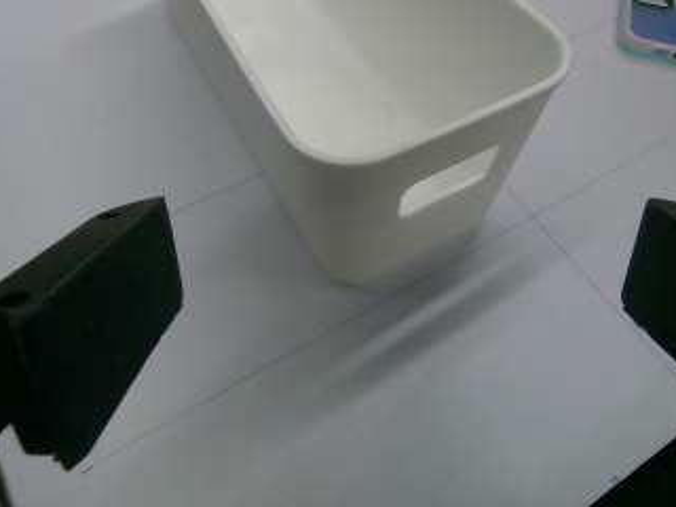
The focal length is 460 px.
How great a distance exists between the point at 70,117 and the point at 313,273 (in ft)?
0.565

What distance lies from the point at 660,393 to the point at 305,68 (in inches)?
9.74

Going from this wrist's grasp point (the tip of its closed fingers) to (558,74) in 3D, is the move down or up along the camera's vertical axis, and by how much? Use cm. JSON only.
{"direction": "up", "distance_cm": 5.0}

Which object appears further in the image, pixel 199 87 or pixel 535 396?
pixel 199 87

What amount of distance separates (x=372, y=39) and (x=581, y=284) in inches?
6.84

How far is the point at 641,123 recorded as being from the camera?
0.805ft

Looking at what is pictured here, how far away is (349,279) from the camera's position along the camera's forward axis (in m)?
0.198

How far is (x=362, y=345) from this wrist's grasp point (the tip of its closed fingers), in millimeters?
98

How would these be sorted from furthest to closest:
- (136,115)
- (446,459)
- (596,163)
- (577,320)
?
(136,115), (596,163), (577,320), (446,459)

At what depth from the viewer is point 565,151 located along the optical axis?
23.9 centimetres

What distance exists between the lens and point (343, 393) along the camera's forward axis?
0.609 feet

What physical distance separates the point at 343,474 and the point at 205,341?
0.260 ft

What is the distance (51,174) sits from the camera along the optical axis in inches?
9.80

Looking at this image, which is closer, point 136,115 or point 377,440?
point 377,440

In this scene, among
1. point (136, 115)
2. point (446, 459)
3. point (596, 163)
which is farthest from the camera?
point (136, 115)

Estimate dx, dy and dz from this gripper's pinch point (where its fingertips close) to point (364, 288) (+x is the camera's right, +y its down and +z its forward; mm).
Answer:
(-1, 20, 100)

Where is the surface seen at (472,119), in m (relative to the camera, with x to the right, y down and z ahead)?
(0.038, -0.038, 0.127)

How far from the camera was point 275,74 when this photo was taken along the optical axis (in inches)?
10.84

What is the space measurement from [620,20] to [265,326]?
299mm

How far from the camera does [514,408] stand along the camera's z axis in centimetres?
17.8

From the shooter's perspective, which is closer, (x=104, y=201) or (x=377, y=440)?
(x=377, y=440)

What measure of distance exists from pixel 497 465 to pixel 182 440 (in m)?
0.121

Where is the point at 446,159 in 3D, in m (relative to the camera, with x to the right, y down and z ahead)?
(0.034, -0.029, 0.140)

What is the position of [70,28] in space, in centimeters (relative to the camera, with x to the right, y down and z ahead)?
(-17.1, -14.5, 30.7)

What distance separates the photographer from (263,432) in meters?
0.180

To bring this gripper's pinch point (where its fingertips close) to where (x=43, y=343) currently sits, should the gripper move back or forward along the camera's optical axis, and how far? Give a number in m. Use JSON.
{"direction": "back", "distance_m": 0.048}

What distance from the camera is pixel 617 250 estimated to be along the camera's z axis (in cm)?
20.9
